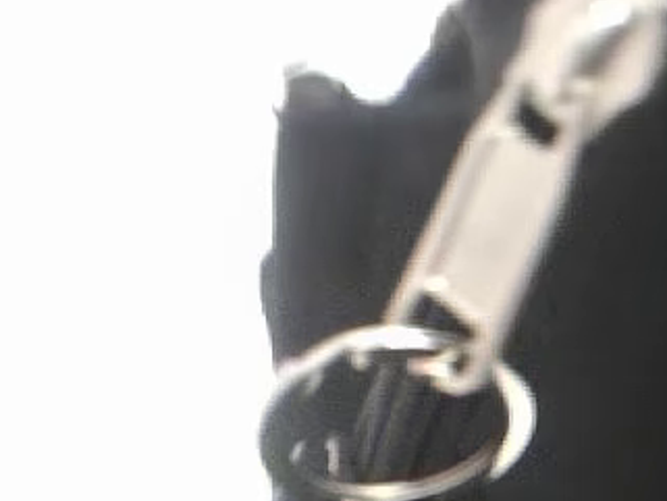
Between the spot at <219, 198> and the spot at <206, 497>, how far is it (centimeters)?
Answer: Roughly 12.9 cm.
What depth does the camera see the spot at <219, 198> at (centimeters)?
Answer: Its depth is about 38.0 cm.
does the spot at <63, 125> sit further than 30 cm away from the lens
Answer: Yep.
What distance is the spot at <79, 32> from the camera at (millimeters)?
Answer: Estimated at 422 mm.
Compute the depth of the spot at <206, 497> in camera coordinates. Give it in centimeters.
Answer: 28.5 cm, roughly.
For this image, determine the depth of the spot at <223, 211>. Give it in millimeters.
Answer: Looks like 375 mm.
